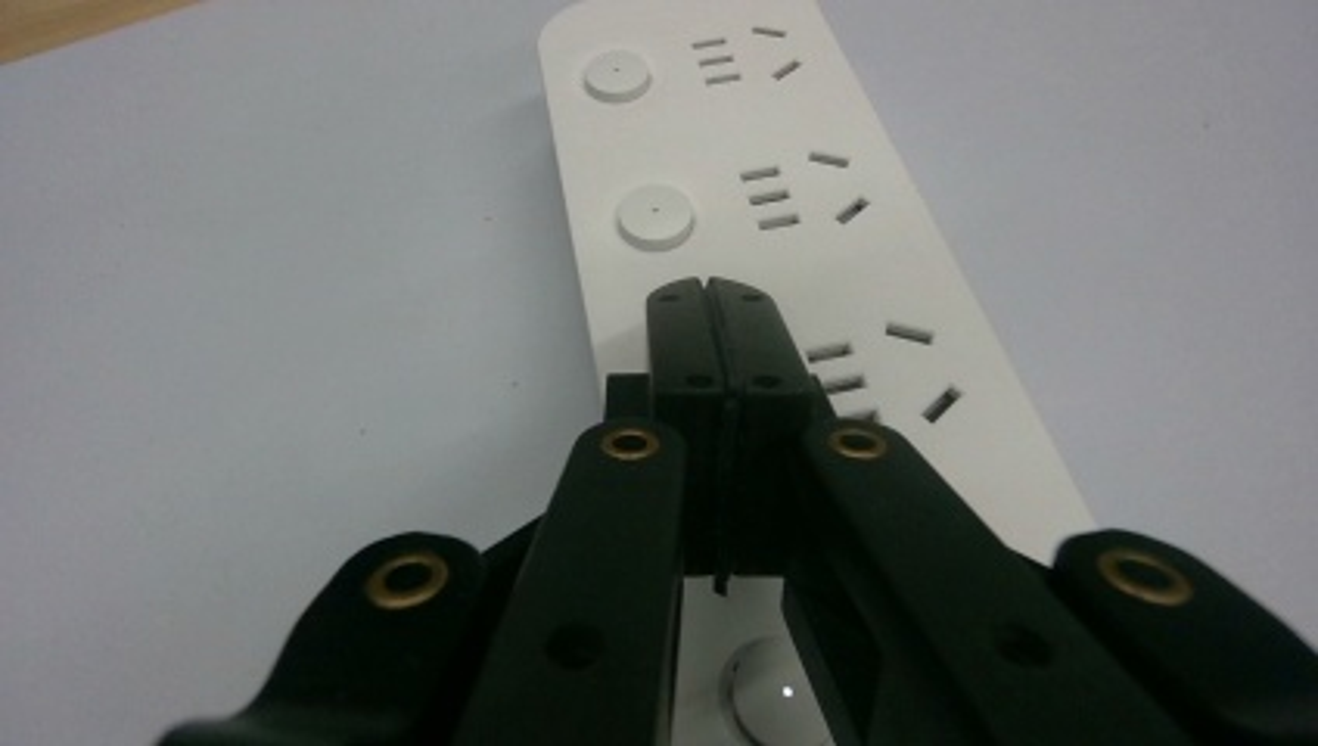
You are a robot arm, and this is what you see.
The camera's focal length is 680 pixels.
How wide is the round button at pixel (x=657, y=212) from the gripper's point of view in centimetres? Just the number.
1.5
